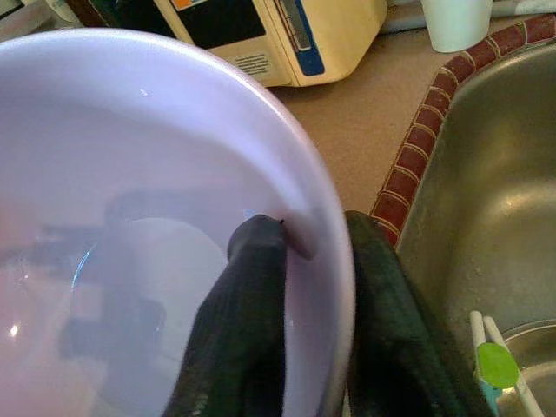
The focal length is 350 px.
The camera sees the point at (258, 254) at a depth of 6.8 cm.
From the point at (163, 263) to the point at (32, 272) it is 4.8 cm.
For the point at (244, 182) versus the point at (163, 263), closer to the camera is the point at (244, 182).
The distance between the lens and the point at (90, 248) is 12.6 cm.
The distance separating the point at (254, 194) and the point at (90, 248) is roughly 7.0 cm.
